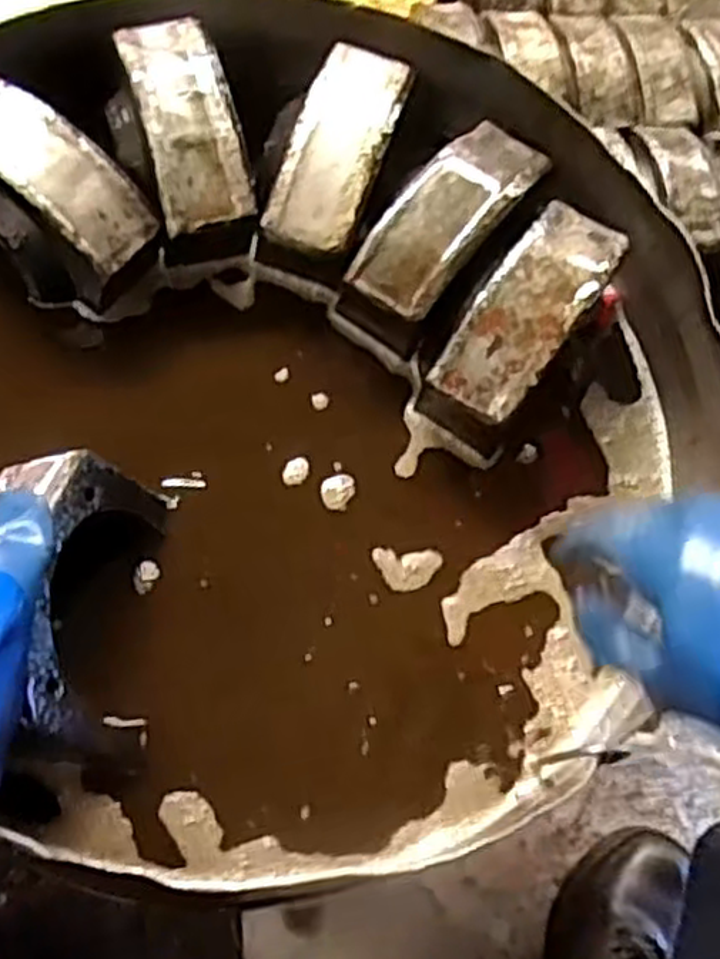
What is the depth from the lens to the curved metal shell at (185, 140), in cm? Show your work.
Edges: (159, 23), (222, 257)
Actual size parallel to the image plane ≈ 16.5 cm
Size in the image = √((222 − 159)² + (257 − 23)²) = 242 px
Focal length ≈ 960 px
Depth = focal length × actual size / size in the image = 960 × 16.5 / 242 = 65.5 cm
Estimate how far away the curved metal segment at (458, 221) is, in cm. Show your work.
Edges: (510, 136), (372, 304)
Actual size parallel to the image plane ≈ 14.4 cm
Size in the image = √((510 − 372)² + (304 − 136)²) = 217 px
Depth = focal length × actual size / size in the image = 960 × 14.4 / 217 = 63.7 cm
